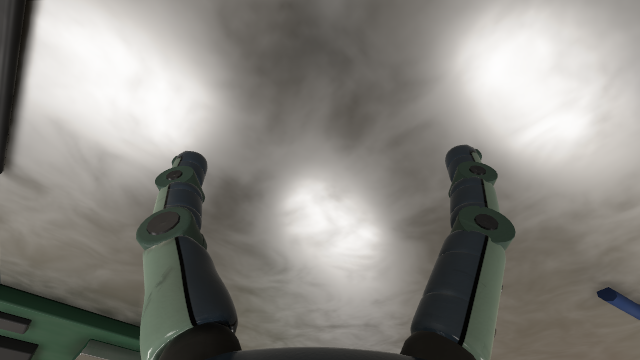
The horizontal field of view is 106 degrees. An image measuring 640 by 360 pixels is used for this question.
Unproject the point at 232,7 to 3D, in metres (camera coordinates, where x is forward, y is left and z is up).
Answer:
(0.125, 0.044, 0.088)

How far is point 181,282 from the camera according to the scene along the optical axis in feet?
0.152

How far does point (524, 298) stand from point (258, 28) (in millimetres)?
381

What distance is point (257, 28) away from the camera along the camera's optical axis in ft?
0.427

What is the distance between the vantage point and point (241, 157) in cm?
18.0

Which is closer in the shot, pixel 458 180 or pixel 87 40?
pixel 458 180

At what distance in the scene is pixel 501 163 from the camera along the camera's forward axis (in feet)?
0.578

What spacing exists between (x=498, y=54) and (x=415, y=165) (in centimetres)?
7.8

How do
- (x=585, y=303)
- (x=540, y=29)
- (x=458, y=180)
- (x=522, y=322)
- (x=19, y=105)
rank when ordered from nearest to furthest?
(x=458, y=180) < (x=540, y=29) < (x=19, y=105) < (x=585, y=303) < (x=522, y=322)

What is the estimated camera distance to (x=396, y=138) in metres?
0.167

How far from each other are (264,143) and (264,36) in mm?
66

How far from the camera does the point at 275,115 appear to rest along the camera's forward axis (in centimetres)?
15.9

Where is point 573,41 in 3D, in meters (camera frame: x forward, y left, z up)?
(0.129, -0.133, 0.073)

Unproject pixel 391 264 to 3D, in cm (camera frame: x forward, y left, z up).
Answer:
(25.4, -7.4, -8.7)

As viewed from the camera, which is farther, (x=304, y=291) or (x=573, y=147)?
(x=304, y=291)

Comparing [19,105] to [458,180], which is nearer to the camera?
[458,180]

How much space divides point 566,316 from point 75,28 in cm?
53.9

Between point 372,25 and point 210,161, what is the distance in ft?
0.455

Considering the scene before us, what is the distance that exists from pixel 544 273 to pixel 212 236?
0.339 m

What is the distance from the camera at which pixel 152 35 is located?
13.4 cm

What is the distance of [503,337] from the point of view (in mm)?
352

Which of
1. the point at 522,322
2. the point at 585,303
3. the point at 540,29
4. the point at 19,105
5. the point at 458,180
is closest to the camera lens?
the point at 458,180

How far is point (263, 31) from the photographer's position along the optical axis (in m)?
0.131
